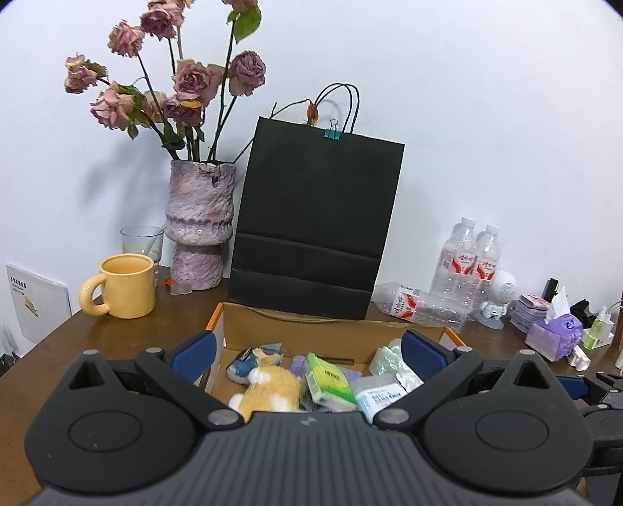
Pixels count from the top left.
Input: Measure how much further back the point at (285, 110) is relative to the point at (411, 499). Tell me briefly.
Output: Measured from the camera, the point at (285, 110) sits behind the point at (411, 499) by 483 mm.
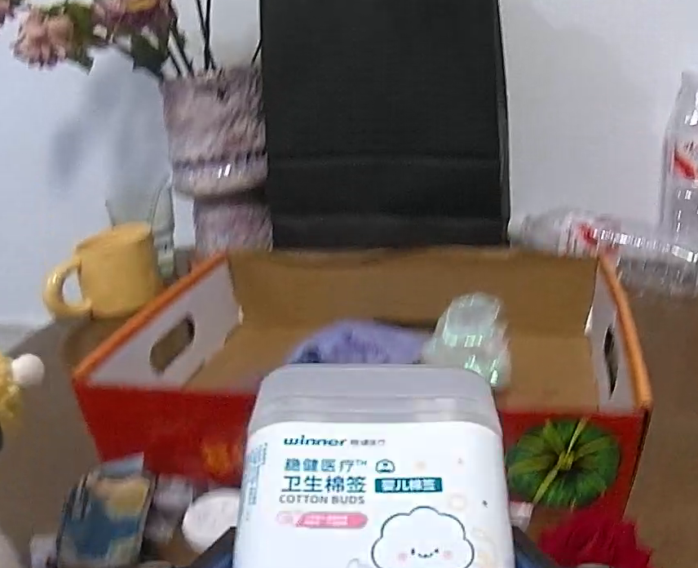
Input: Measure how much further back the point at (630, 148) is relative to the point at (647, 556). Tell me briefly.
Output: Measured from the camera, the point at (630, 148) sits behind the point at (647, 556) by 413 mm.
